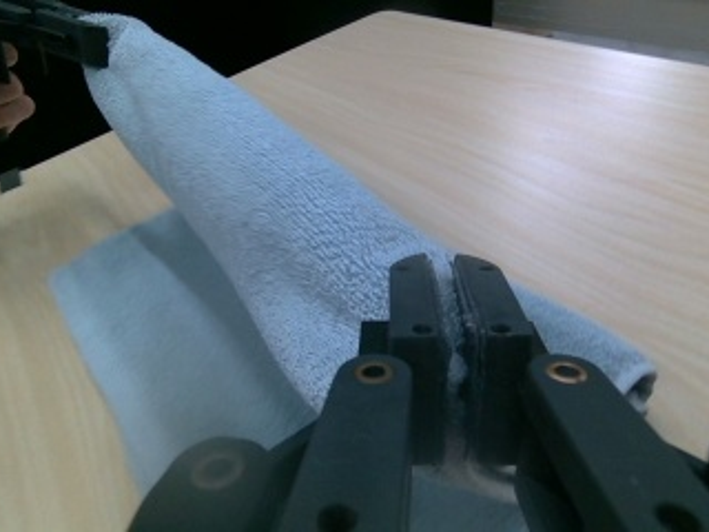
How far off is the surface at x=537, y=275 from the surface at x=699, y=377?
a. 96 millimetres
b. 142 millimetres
a.
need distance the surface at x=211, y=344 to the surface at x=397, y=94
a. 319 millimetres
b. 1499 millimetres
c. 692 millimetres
a.
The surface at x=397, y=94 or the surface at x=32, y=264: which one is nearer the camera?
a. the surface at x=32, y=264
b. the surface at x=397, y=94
a.
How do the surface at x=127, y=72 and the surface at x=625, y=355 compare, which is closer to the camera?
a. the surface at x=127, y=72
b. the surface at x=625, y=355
b.
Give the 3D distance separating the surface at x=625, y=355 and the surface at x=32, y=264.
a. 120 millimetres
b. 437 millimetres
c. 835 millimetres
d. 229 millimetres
b.
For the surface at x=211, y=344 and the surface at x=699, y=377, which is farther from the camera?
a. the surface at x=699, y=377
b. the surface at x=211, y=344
b.
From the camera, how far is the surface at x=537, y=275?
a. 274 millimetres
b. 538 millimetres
a.
